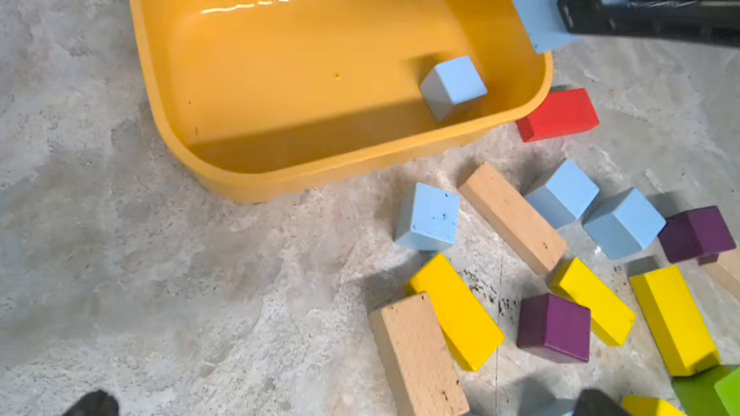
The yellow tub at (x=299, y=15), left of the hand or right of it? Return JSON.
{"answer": "left"}
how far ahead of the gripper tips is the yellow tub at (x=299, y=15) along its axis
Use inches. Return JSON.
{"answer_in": 11.1}
